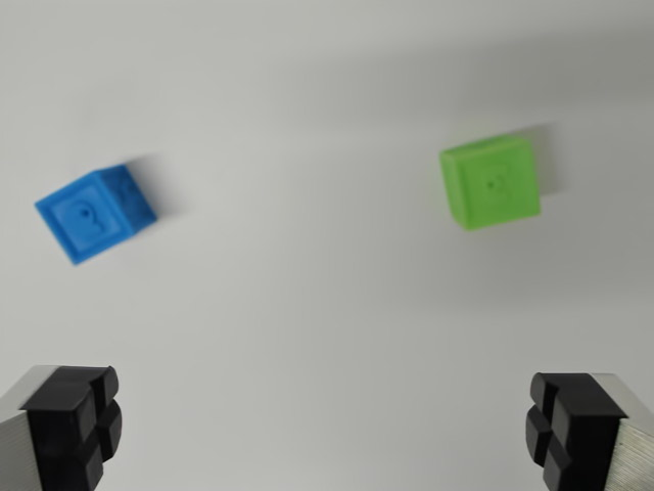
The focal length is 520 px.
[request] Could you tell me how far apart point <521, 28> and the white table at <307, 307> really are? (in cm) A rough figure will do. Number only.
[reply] 28
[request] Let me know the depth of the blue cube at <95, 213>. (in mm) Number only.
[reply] 383
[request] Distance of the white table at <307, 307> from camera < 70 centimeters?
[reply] yes
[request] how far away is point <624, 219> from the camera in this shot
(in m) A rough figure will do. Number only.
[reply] 0.42
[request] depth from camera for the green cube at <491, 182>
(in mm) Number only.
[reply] 370
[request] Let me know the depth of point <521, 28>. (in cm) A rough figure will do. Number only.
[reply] 39
